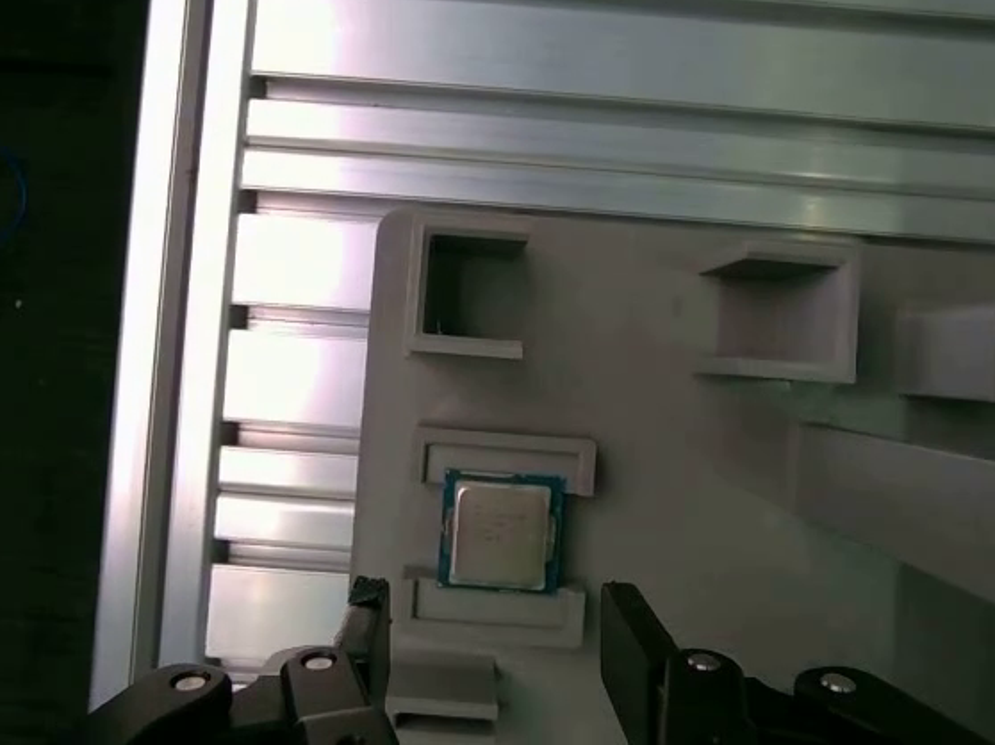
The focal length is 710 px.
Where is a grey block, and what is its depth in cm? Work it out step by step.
Pixel: (443, 450)
Opposite edges: (415, 454), (594, 468)
Size in pixels = √((594 - 415)² + (468 - 454)²) = 180 px
True size ≈ 5.7 cm
Depth = focal length · true size / size in pixels = 710 · 5.7 / 180 = 22.5 cm
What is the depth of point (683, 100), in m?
0.245
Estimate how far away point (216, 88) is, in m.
0.243
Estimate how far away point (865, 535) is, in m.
0.191
